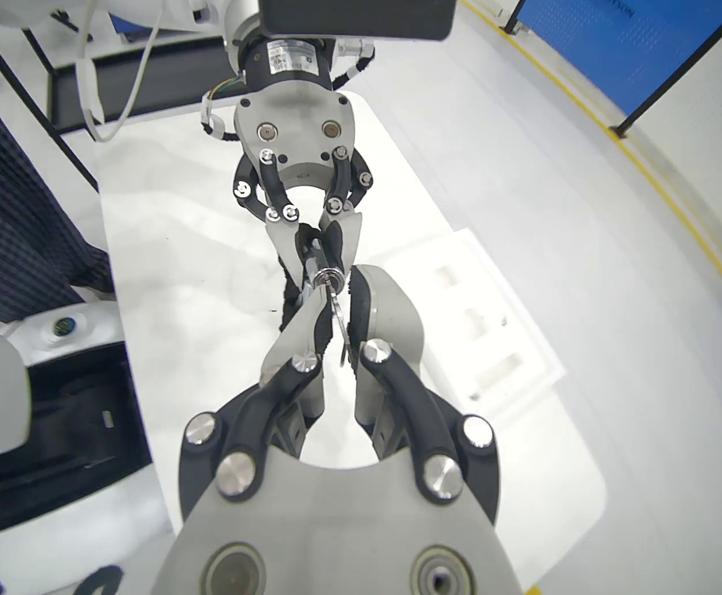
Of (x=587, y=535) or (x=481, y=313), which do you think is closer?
(x=481, y=313)

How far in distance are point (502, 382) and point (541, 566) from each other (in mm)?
271

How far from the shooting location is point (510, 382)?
0.442 m

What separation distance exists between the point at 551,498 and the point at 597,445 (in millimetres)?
993

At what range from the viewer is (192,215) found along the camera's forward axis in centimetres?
46.2

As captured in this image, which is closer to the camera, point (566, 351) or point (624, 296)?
point (566, 351)

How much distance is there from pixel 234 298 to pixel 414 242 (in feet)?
1.122

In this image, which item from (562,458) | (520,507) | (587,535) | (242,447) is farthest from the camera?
(587,535)

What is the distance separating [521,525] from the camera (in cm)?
40.1

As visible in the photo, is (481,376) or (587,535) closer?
(481,376)

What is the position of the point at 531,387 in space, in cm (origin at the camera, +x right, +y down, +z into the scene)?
(27.1, 14.4, 44.4)

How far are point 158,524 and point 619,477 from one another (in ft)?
5.172

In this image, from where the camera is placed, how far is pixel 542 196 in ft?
5.123

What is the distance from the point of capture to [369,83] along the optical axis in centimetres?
154.5

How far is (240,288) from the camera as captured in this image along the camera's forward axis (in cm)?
43.5

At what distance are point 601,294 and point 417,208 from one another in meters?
1.411

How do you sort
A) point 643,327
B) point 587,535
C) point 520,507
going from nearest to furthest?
point 520,507, point 587,535, point 643,327

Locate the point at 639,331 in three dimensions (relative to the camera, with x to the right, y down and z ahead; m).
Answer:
(1.426, 0.175, 1.369)

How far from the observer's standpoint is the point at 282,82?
153mm

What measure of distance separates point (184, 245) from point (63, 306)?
514mm

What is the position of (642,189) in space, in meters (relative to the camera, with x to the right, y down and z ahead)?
(2.033, -0.775, 1.865)

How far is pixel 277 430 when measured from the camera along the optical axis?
73 millimetres

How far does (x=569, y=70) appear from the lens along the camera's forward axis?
2194mm
